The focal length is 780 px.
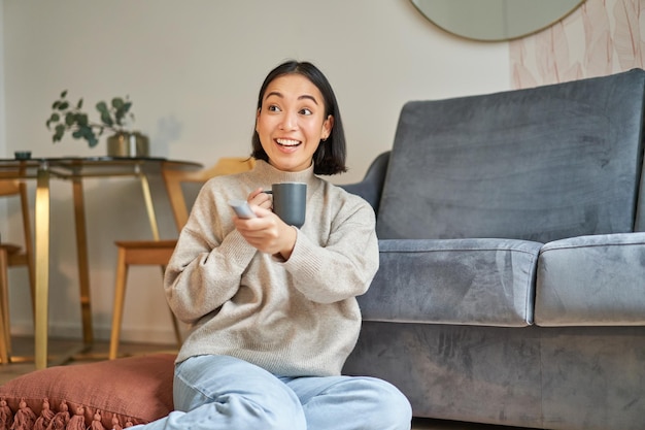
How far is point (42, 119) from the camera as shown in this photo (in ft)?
12.4

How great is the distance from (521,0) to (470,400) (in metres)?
1.52

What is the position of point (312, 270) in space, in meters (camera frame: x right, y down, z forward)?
(-0.02, 0.10, 1.37)

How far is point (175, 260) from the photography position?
1531 mm

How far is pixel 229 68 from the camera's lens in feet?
10.8

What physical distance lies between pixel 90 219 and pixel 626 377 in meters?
2.71

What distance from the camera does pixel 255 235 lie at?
129 cm

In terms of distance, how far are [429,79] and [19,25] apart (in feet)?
7.15

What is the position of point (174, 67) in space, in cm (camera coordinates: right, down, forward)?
(-65, -65, 344)

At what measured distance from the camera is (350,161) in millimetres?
2992

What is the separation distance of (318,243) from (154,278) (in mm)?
2072

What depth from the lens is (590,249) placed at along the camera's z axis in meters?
1.56

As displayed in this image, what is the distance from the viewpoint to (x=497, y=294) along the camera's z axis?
1621 millimetres

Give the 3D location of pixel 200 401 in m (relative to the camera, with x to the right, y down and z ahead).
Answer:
(-0.21, 0.31, 1.31)

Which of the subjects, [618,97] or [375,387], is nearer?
[375,387]

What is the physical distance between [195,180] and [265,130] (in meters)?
1.64

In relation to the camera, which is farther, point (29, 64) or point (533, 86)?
point (29, 64)

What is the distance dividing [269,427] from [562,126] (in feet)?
4.39

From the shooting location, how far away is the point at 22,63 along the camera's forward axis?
12.6ft

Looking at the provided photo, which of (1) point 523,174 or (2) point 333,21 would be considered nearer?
(1) point 523,174

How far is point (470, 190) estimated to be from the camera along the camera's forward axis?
221 centimetres

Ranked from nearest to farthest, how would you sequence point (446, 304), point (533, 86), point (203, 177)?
point (446, 304), point (533, 86), point (203, 177)

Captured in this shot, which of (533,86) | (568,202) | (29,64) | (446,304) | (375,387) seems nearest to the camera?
(375,387)
